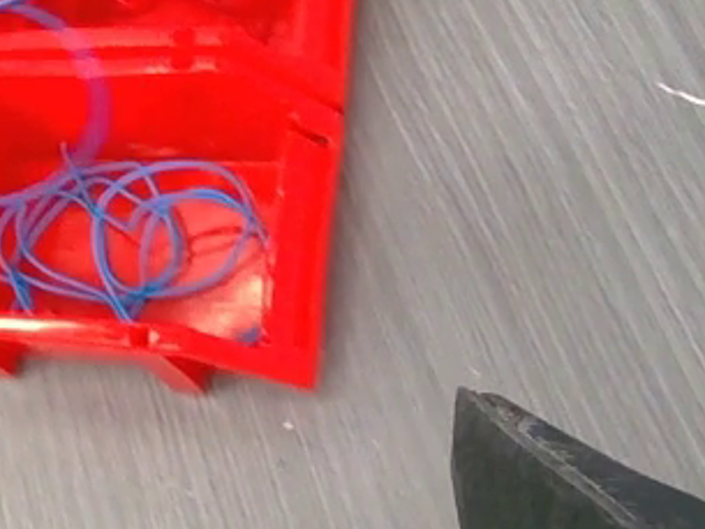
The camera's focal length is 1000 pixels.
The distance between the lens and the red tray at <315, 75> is 42.0 centimetres.
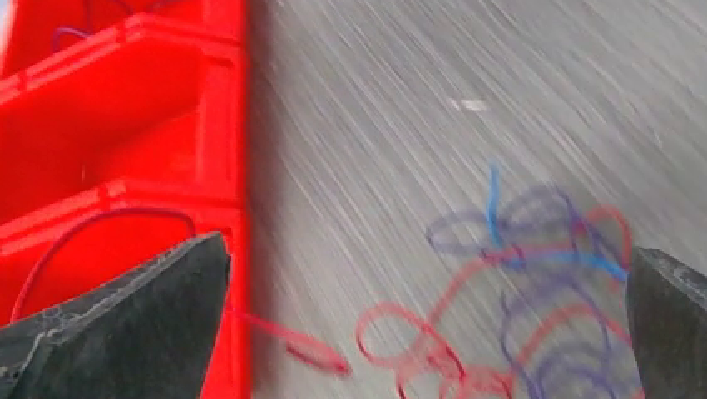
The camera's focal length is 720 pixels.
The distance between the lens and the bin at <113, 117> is 53.7 centimetres.
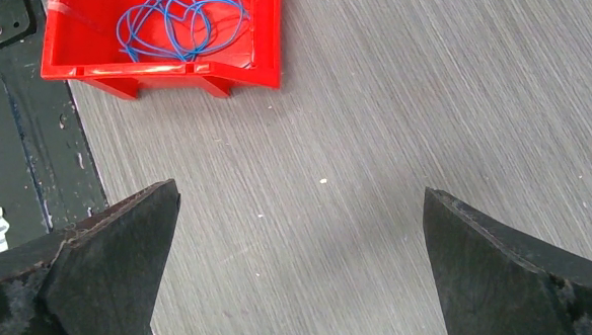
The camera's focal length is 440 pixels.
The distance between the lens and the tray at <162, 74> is 32.3 centimetres.
